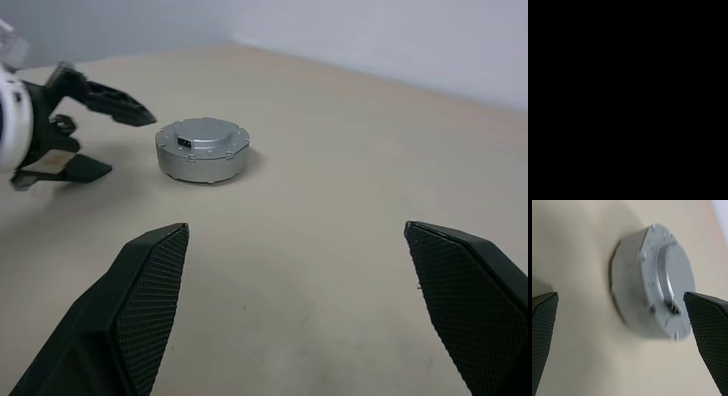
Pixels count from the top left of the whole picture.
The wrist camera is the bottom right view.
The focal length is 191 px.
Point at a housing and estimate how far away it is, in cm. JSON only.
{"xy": [654, 282], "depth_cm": 11.8}
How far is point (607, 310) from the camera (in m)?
0.125
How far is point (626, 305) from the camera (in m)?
0.126
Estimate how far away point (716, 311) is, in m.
0.073
